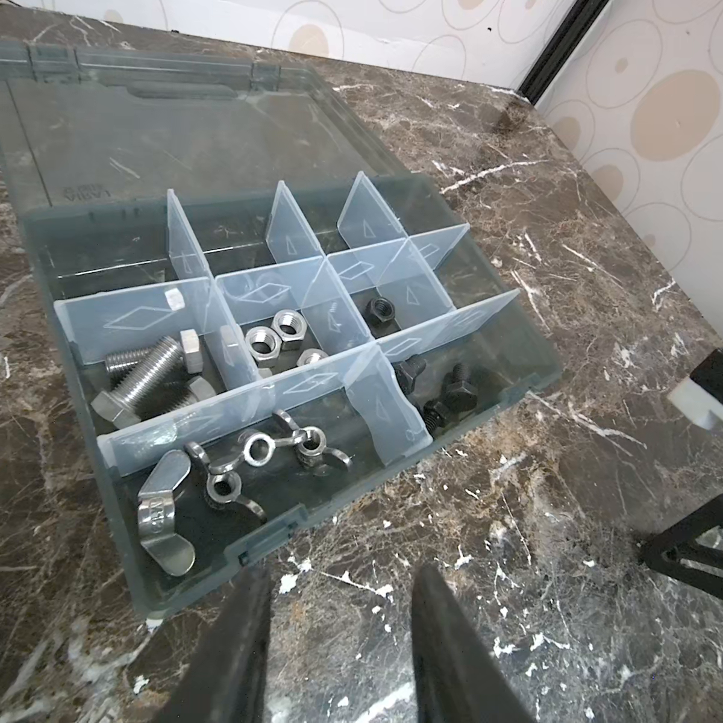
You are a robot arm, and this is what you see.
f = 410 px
find the forward offset of the black nut seen at column 378, row 314 from the fingertips along the tool axis
I need it in inches.
9.4 inches in the pointing direction.

Compared with the jaws, is the black nut seen at column 378, row 314 on the left or the right?
Right.

